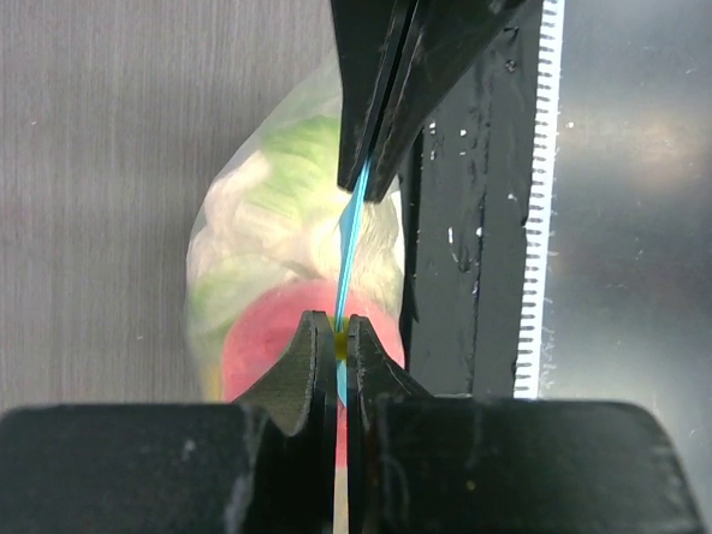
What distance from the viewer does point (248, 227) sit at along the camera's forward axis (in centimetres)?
21.3

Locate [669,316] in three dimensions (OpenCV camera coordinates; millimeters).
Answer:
(311, 49, 468)

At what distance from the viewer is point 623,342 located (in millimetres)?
456

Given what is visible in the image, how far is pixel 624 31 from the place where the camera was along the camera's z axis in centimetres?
44.1

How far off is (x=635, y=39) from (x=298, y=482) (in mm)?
532

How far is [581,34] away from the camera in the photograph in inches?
16.94

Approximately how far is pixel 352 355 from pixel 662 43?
0.509 m

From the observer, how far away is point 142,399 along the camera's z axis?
35.2 centimetres

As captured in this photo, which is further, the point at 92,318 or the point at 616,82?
the point at 616,82

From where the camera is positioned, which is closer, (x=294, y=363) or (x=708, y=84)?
(x=294, y=363)

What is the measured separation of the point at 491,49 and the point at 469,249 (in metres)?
0.173

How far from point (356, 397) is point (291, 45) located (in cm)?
34.9

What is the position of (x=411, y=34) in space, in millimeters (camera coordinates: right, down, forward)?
(11, -48, 97)

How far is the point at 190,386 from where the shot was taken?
0.361m

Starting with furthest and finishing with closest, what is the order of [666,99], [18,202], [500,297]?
1. [666,99]
2. [500,297]
3. [18,202]

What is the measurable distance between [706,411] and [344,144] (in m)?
0.541

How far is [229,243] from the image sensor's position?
0.707 feet

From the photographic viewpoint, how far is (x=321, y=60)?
372 mm

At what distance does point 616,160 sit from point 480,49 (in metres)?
0.416

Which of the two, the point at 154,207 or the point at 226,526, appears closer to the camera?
the point at 226,526

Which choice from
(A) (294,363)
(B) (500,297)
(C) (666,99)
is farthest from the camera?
(C) (666,99)

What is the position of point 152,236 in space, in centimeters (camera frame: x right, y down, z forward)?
(-15.2, -2.3, 34.9)

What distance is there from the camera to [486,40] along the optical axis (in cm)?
9.4
